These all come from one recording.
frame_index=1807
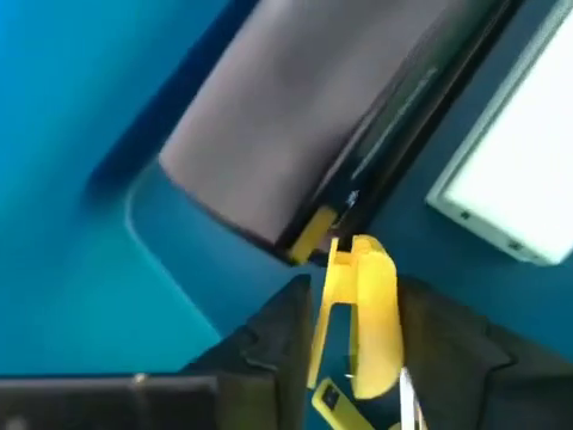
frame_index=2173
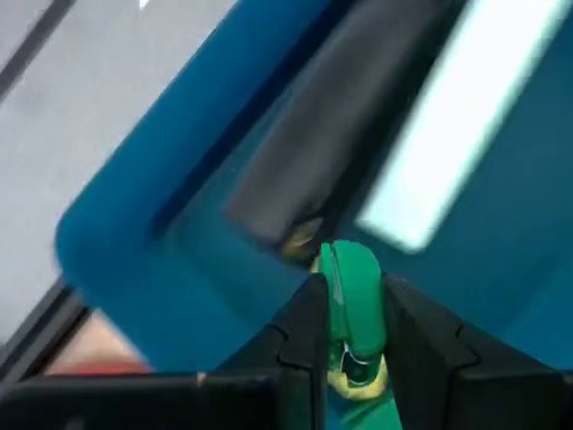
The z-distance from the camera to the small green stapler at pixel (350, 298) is 9.8cm.
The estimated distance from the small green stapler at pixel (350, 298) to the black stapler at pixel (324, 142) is 6.5cm.
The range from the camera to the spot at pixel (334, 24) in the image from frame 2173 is 18.3cm.
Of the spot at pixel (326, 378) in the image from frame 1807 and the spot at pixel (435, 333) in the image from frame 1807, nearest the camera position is the spot at pixel (435, 333) in the image from frame 1807.
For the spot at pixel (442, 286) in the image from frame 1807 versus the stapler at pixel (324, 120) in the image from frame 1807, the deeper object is the spot at pixel (442, 286) in the image from frame 1807.
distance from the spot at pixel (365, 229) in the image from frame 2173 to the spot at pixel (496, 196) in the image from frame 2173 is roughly 6.4cm
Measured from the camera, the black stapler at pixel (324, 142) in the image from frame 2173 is 14.2cm away.
